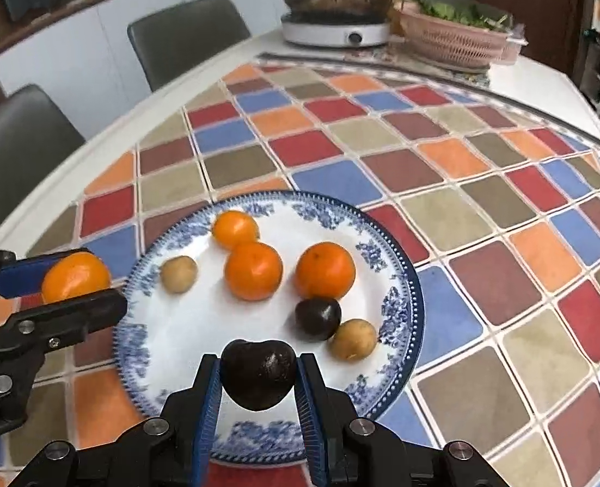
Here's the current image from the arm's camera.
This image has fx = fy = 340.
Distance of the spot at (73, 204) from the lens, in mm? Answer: Around 337 mm.
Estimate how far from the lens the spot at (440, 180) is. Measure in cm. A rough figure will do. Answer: 32 cm.
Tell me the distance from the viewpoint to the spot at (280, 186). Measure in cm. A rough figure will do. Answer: It's roughly 32 cm from the lens.
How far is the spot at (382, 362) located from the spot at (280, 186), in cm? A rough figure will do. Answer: Roughly 19 cm in a straight line.
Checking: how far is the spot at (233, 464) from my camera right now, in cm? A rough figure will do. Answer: The camera is 15 cm from the spot at (233, 464).
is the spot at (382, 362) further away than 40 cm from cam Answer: no
